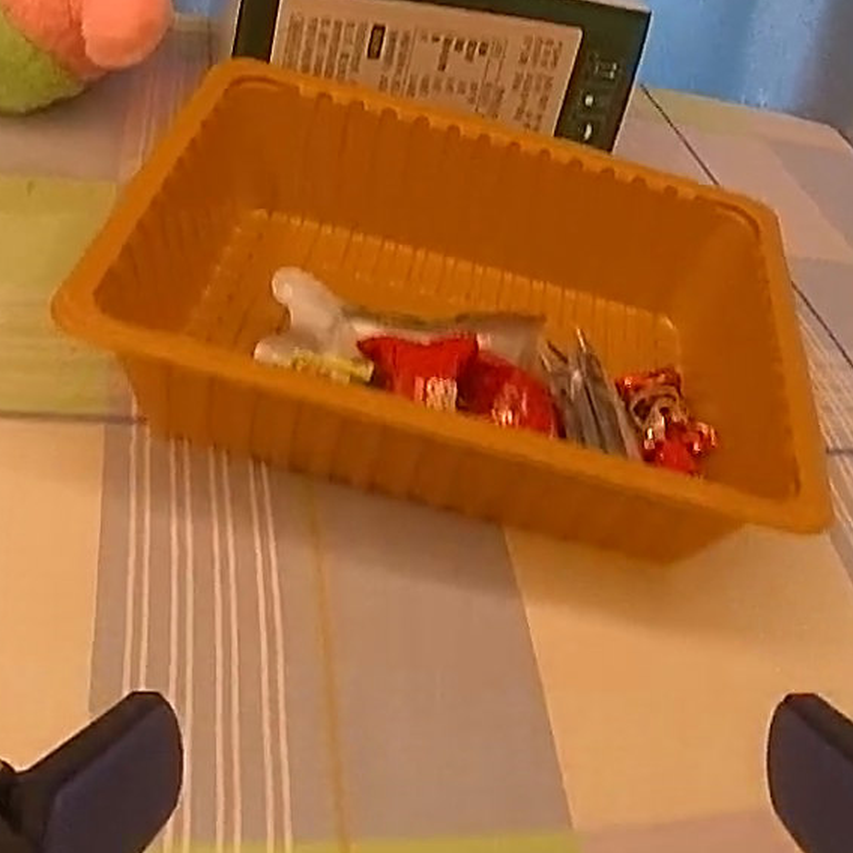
Q1. What's the actual width across the orange plastic tray in m? Number only.
A1. 0.273

Q2. Please tell me the depth of the green box as seen from the camera. Use m. Number only.
A2. 0.521

Q3. What is the distance between the orange plastic tray located at (418,209) and the green box located at (493,20), measured point to point in m? Number only.
A3. 0.102

Q4. If I'm looking through this camera, how far away is the orange plastic tray in m? Number only.
A4. 0.521

